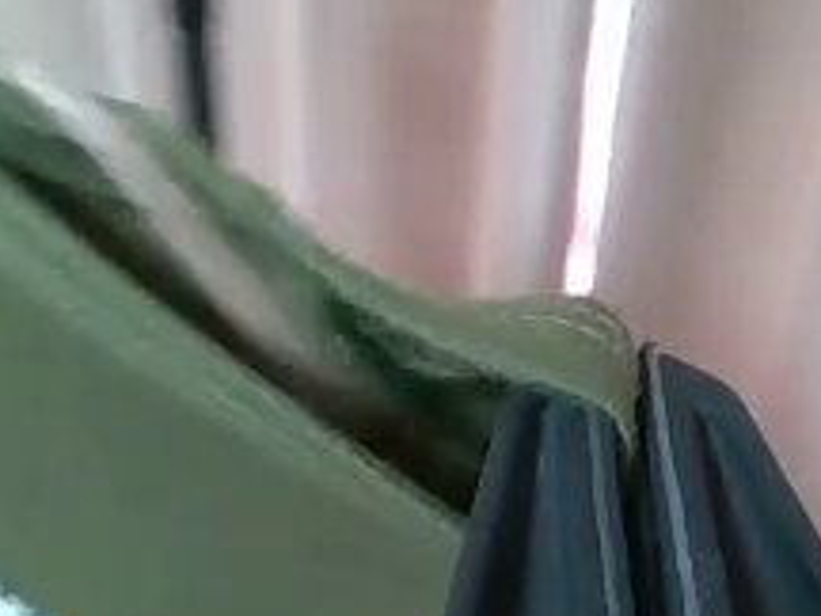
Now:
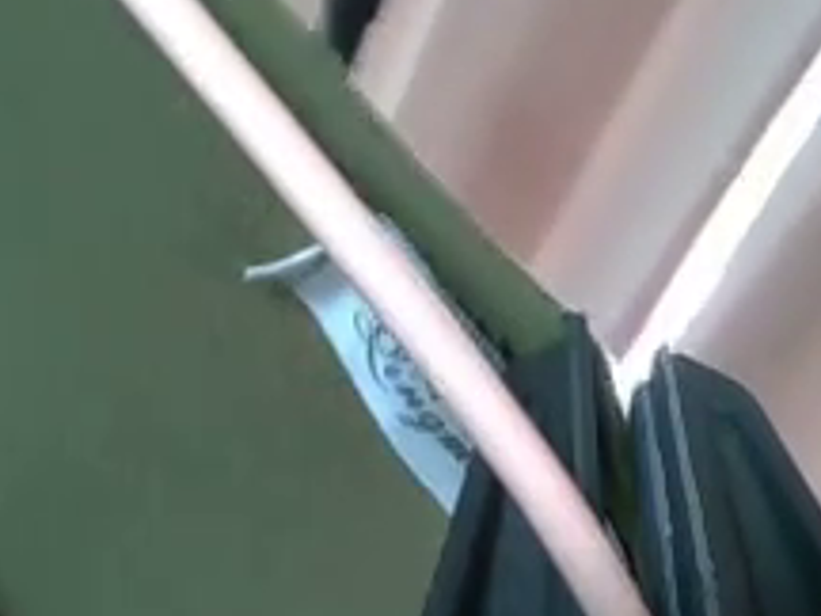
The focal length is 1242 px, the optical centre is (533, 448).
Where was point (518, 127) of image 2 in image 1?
[405, 71]
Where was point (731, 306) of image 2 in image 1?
[639, 158]
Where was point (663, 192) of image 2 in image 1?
[541, 78]
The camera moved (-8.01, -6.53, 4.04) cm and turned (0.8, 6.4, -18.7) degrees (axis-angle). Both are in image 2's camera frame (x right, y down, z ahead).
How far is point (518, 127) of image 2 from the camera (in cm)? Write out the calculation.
In image 1: (405, 71)
Lens distortion: small
Without the rotation = (405, 71) rotated by (-0.8, -6.4, 18.7) degrees = (393, 41)
Parallax in x = 393 − 518 = -125 px
Pixels from centre = 393 − 533 = -140 px
Depth = (focal length × move right − pixels from centre × move ahead) / parallax = (1242 × (-8.01) − (-140) × 4.04) / (-125) = (-9948.42 − (-565.6)) / (-125) = -9382.82 / (-125) = 75.1 cm
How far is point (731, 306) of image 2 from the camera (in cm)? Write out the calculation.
In image 1: (639, 158)
Lens distortion: small
Without the rotation = (639, 158) rotated by (-0.8, -6.4, 18.7) degrees = (586, 204)
Parallax in x = 586 − 731 = -145 px
Pixels from centre = 586 − 533 = 53 px
Depth = (focal length × move right − pixels from centre × move ahead) / parallax = (1242 × (-8.01) − 53 × 4.04) / (-145) = (-9948.42 − 214.12) / (-145) = -10162.54 / (-145) = 70.1 cm
